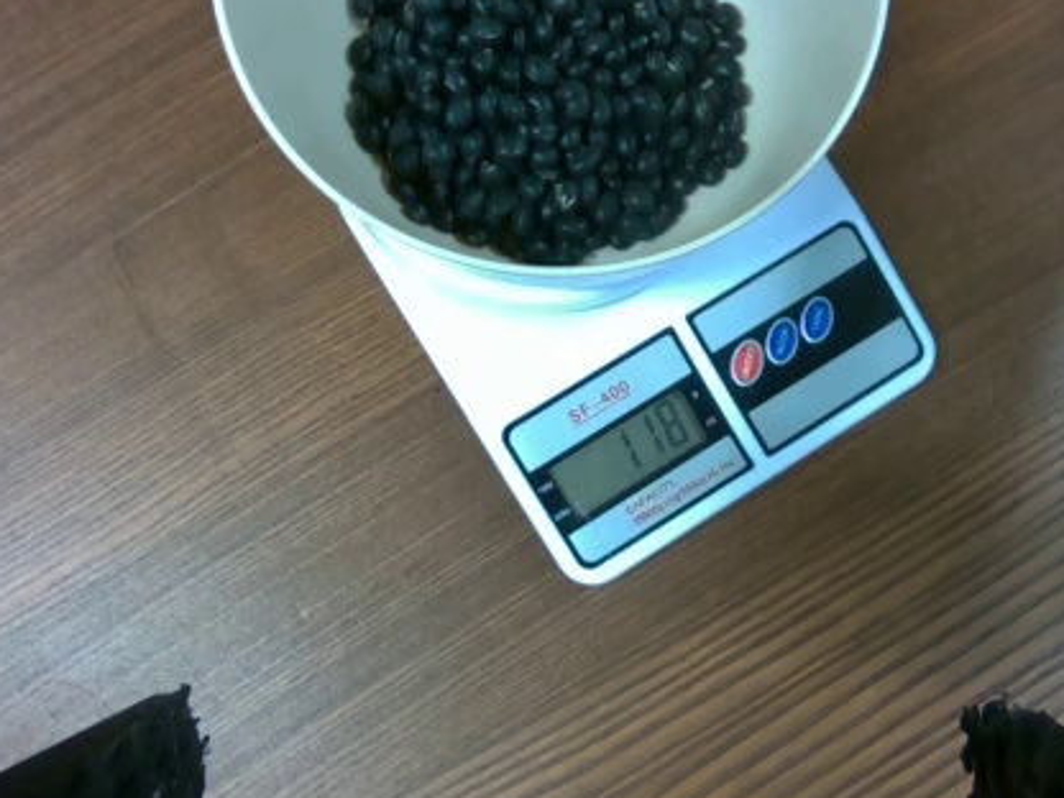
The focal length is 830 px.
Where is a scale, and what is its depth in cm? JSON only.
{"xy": [645, 400], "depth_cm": 27.8}
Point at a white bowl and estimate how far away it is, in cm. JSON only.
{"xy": [812, 29], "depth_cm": 23.8}
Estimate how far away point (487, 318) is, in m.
0.273
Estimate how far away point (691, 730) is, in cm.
29.2
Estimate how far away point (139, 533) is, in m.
0.285
